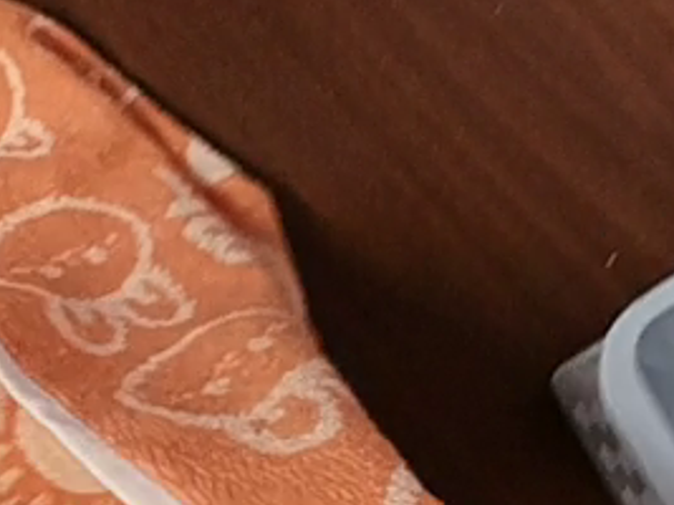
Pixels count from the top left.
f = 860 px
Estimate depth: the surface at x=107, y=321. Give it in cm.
24.2cm.
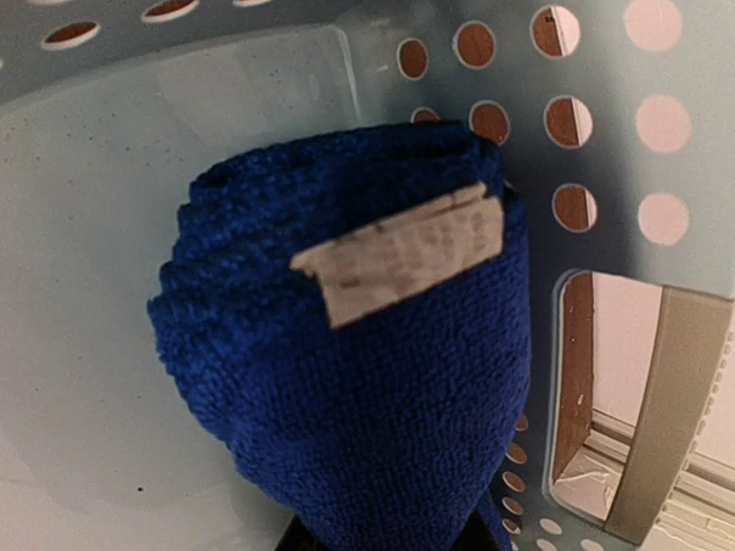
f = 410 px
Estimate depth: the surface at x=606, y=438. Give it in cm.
29.6cm.
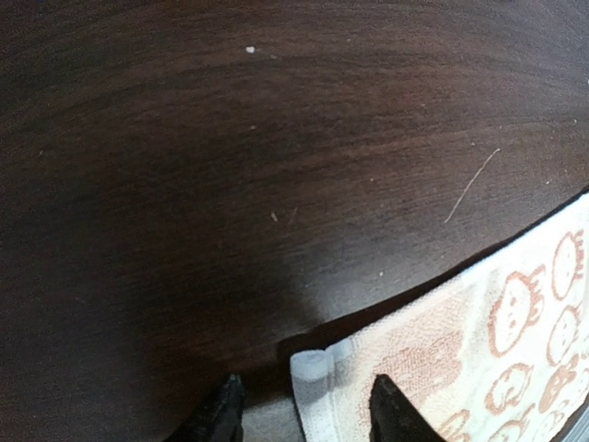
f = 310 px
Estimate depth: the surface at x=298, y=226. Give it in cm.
9.9cm.
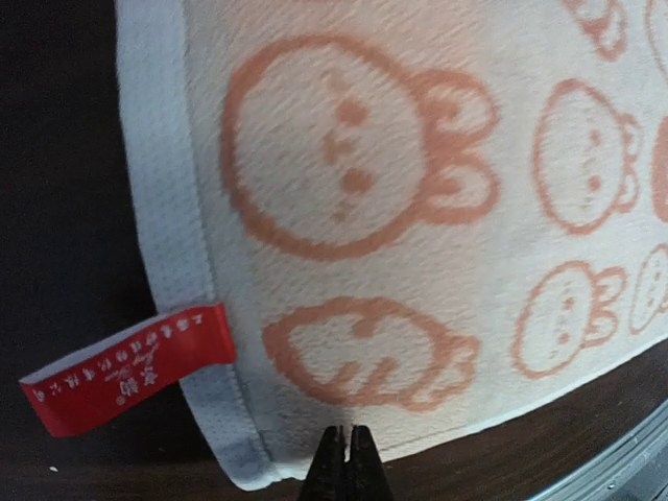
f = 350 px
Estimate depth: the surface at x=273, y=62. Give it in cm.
6.4cm.
